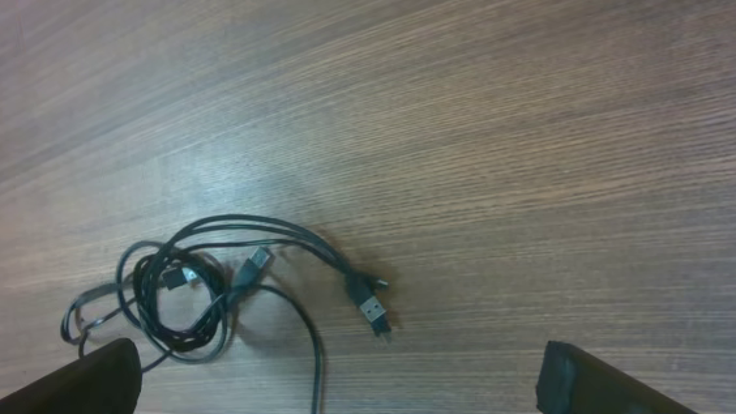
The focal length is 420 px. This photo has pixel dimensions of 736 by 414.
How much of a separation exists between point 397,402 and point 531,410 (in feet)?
0.271

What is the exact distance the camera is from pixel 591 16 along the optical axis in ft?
0.864

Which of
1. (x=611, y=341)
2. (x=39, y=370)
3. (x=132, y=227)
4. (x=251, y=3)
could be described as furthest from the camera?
(x=39, y=370)

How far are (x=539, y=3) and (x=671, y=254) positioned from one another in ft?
0.556

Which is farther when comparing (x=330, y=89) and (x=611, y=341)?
(x=330, y=89)

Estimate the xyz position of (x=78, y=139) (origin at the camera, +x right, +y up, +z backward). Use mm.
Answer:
(-294, 69, -411)

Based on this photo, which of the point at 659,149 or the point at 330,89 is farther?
the point at 330,89

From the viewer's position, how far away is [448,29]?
0.293 m

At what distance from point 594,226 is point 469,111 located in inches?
4.08

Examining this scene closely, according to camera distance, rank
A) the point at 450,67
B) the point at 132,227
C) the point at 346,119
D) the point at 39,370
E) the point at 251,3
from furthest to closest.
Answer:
the point at 39,370, the point at 132,227, the point at 251,3, the point at 346,119, the point at 450,67

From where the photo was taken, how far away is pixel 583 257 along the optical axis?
25.3 cm

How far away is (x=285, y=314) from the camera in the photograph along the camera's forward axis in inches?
12.39

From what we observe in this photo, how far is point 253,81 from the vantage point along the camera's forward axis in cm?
34.4

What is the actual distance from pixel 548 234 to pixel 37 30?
0.560 meters

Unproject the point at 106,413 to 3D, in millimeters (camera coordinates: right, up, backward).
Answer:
(-51, -40, -79)

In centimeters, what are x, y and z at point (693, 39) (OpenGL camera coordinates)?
(18.2, 9.4, -24.5)

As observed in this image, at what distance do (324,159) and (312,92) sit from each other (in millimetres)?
55

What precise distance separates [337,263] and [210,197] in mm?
127

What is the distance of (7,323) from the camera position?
0.424m

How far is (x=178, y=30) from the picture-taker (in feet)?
1.241

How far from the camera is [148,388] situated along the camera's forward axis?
1.156 feet

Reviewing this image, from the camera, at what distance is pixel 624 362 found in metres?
0.242

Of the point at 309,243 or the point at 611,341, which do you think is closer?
the point at 611,341
